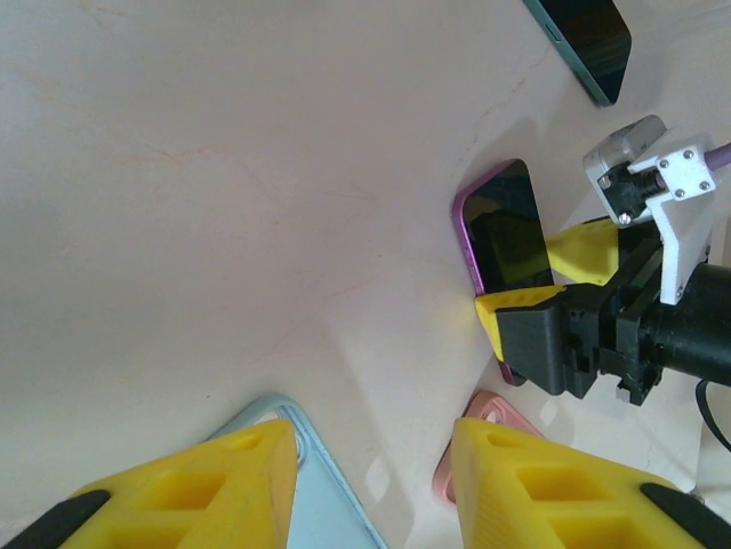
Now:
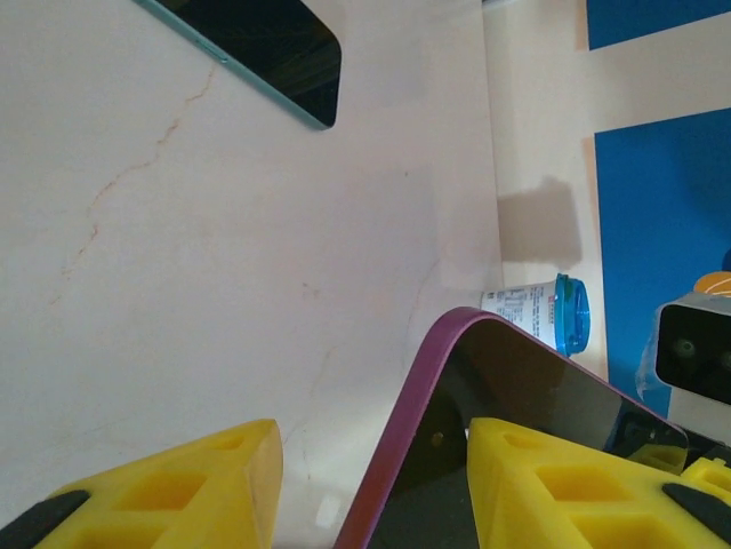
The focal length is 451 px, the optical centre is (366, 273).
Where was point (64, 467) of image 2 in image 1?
[436, 281]
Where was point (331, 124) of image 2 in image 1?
[614, 103]
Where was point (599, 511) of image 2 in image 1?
on the gripper
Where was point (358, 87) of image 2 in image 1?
[634, 78]
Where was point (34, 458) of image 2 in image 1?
[426, 267]
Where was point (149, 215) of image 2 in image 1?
[499, 139]
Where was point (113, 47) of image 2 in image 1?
[503, 24]
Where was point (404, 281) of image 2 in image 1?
hidden
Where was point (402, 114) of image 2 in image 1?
[663, 109]
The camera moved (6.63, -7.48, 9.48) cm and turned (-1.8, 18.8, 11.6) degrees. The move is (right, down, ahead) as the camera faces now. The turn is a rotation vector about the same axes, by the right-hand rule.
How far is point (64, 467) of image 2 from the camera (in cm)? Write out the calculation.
Same point in image 1: (436, 281)
Lens distortion: small
Corrected for the turn = (436, 281) rotated by (1.8, -18.8, -11.6) degrees = (286, 268)
Shift in x = 286 - 64 = 222 px
Pixels from centre = 286 - 366 = -80 px
Depth = (focal length · move right - pixels from centre · move ahead) / shift = (451 · 6.63 - (-80) · 9.48) / 222 = (2990.13 - (-758.4)) / 222 = 3748.53 / 222 = 16.9 cm
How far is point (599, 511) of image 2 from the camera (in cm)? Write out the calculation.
Same point in image 1: it moves with the camera, so can't triangulate
Depth by eye ≈ 5.8 cm
